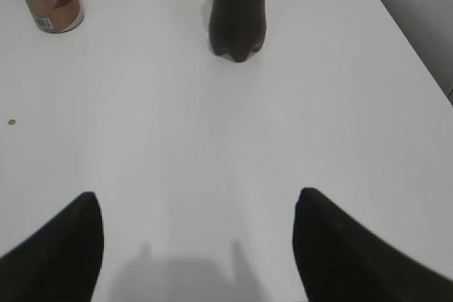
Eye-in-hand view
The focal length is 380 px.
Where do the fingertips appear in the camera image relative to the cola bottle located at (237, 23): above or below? The fingertips appear below the cola bottle located at (237, 23) in the camera image.
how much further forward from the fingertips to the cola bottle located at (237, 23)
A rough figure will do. Along the tool axis, the cola bottle located at (237, 23) sits beyond the tool tip by 11 in.
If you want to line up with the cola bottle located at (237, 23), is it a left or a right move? With the gripper as reference, the cola bottle located at (237, 23) sits to the right.
